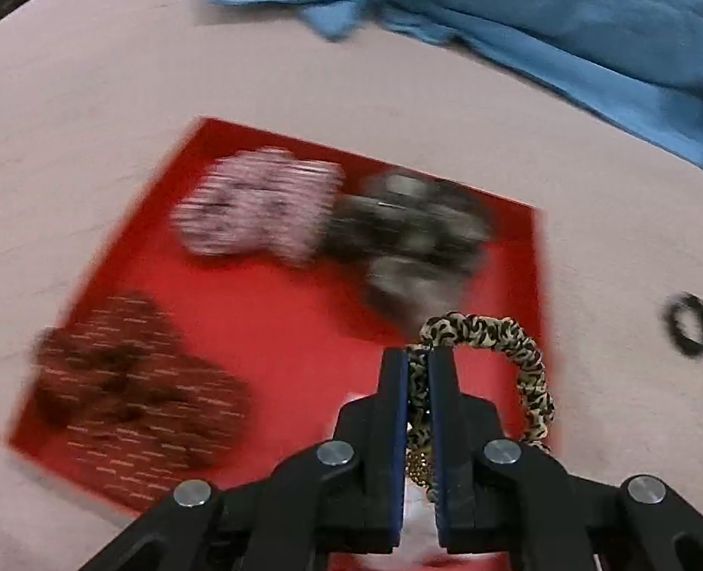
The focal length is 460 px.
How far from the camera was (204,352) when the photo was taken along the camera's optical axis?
226 mm

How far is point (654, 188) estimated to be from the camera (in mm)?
380

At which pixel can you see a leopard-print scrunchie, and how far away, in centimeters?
(502, 339), 13.1 centimeters

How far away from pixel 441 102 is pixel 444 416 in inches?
14.53

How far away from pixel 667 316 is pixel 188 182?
35.6cm

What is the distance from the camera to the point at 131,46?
385 millimetres

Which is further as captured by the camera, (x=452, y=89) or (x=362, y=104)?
(x=452, y=89)

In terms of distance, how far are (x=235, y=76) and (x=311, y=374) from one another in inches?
11.07

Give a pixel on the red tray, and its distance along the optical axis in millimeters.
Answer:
(288, 331), 241 millimeters

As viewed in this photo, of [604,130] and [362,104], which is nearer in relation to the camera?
[362,104]

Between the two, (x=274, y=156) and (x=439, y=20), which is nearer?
(x=274, y=156)

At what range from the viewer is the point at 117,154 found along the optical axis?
29.9 centimetres

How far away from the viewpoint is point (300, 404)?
219mm

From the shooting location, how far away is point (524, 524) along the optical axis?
2.46 inches

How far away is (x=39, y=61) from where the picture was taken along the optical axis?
0.36 m

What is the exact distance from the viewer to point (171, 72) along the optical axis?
1.198 feet

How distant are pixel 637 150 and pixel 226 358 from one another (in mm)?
453

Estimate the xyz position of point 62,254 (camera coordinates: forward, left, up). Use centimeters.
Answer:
(24.5, 18.0, 1.4)

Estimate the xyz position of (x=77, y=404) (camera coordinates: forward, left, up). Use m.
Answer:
(0.161, 0.113, -0.050)
